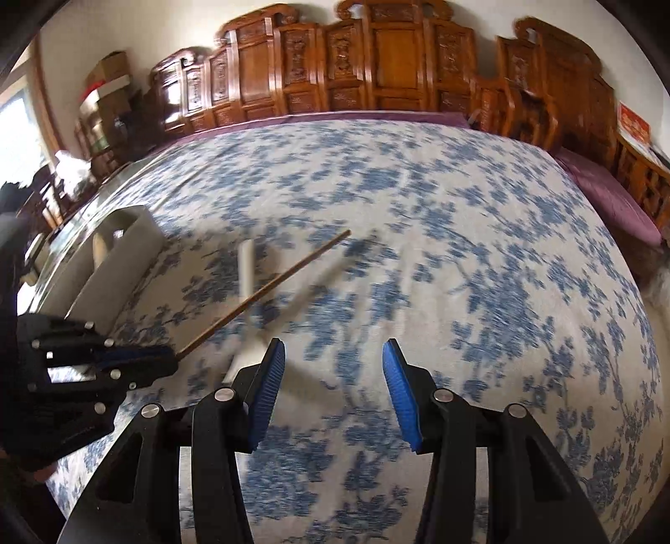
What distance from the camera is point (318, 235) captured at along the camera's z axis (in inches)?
9.37

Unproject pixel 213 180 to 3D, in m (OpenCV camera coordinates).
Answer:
(-0.197, -0.169, 0.369)

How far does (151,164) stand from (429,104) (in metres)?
1.082

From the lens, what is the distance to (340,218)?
0.251 meters

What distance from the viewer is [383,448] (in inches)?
4.69

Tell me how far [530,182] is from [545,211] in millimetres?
79

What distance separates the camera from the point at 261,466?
11.7 centimetres

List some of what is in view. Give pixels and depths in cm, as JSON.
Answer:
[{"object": "fork", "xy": [245, 268], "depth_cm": 21.9}, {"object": "tray", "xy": [122, 251], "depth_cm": 20.3}]

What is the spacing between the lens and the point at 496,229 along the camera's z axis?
8.62 inches

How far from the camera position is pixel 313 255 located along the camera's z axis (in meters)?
0.219

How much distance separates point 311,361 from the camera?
16.0 cm

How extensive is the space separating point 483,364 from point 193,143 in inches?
32.10

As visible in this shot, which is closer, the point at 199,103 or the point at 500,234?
the point at 500,234

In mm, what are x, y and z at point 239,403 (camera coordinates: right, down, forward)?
(-31, 40, 75)

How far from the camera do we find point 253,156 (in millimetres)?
406

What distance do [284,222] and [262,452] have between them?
0.689 ft

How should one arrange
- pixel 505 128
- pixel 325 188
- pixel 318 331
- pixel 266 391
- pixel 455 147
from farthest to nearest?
pixel 505 128 → pixel 455 147 → pixel 325 188 → pixel 318 331 → pixel 266 391

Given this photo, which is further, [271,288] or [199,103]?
[199,103]
